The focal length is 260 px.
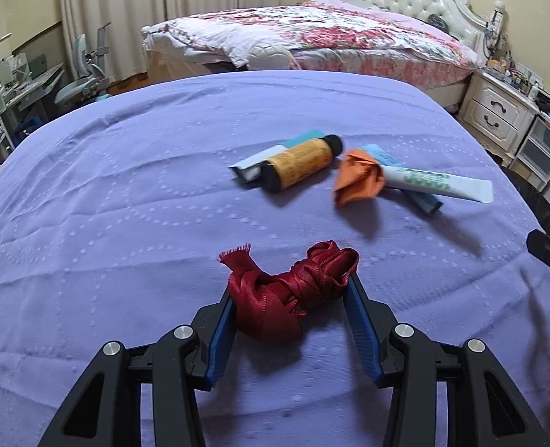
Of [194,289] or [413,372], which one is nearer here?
[413,372]

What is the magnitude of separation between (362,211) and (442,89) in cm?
139.5

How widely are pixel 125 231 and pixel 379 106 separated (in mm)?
291

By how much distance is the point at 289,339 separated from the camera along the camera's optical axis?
10.2cm

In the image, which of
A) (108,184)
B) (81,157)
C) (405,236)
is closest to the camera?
(405,236)

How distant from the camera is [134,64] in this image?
1.951 metres

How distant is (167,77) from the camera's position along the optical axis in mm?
1321

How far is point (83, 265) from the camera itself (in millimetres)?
133

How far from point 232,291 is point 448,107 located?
70.11 inches

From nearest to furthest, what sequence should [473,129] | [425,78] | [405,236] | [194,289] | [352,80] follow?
[194,289], [405,236], [352,80], [425,78], [473,129]

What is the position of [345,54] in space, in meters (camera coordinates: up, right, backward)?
(0.465, 0.185, -0.568)

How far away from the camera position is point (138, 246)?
144mm

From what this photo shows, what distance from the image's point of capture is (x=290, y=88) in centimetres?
28.7

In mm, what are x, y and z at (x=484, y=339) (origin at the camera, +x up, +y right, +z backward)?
(-70, 122, -100)

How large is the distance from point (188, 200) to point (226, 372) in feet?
0.372

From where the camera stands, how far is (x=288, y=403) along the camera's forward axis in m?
0.093

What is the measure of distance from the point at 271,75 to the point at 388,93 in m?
0.168

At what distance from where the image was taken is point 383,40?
661 mm

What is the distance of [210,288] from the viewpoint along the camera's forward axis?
12.8cm

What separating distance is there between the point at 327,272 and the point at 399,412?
7.4 centimetres

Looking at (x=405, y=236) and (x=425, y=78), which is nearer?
(x=405, y=236)

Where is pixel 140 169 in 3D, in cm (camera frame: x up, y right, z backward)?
(4.5, -11.6, -19.2)

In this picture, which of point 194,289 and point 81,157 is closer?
point 194,289
